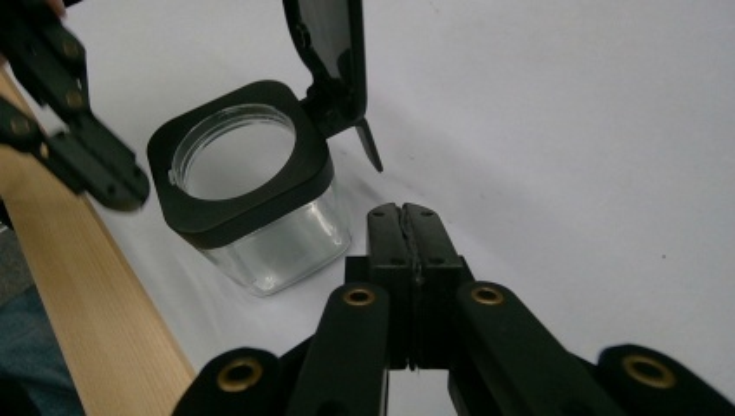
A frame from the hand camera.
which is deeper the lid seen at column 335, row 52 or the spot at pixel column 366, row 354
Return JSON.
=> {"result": "lid seen at column 335, row 52"}
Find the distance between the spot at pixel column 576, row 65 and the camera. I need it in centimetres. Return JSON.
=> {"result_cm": 29}
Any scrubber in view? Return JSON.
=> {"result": false}
